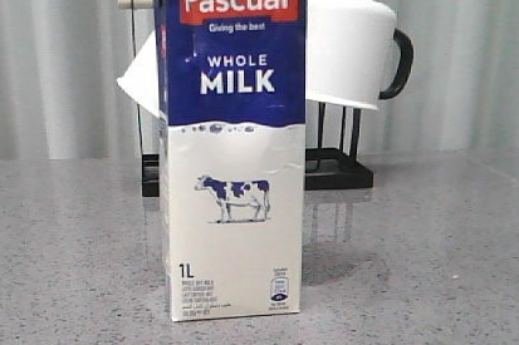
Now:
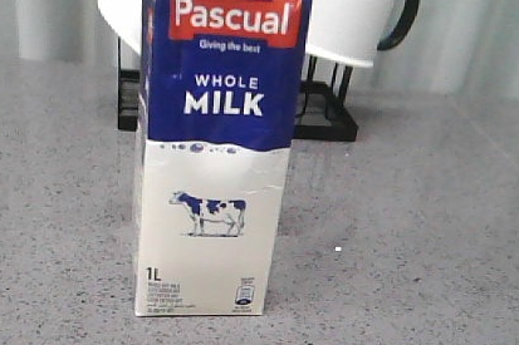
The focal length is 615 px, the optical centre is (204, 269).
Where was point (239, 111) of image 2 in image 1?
[252, 88]
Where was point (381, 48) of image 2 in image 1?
[383, 97]
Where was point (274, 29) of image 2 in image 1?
[276, 4]
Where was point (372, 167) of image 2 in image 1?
[393, 203]
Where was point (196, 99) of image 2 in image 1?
[211, 80]
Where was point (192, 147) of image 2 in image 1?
[212, 127]
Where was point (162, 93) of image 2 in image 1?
[180, 76]
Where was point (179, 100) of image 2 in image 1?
[195, 82]
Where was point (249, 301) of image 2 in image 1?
[285, 296]
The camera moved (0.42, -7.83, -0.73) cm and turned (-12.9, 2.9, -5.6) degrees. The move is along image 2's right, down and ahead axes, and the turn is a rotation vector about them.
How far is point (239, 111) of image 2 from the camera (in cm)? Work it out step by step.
Same point in image 1: (252, 88)
Lens distortion: small
Without the rotation = (252, 88) rotated by (12.9, -2.9, 5.6) degrees = (250, -70)
Disparity in y = -70 − 111 = -181 px
Pixels from centre = -70 − 269 = -339 px
Depth = (focal length × move down − pixels from centre × move ahead) / disparity = (615 × (-7.83) − (-339) × (-0.73)) / (-181) = (-4815.45 − 247.47) / (-181) = -5062.92 / (-181) = 28.0 cm
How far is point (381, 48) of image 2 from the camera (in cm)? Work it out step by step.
Same point in image 1: (383, 97)
Lens distortion: small
Without the rotation = (383, 97) rotated by (12.9, -2.9, 5.6) degrees = (388, -42)
Disparity in y = -42 − 48 = -90 px
Pixels from centre = -42 − 269 = -311 px
Depth = (focal length × move down − pixels from centre × move ahead) / disparity = (615 × (-7.83) − (-311) × (-0.73)) / (-90) = (-4815.45 − 227.03) / (-90) = -5042.48 / (-90) = 56.0 cm
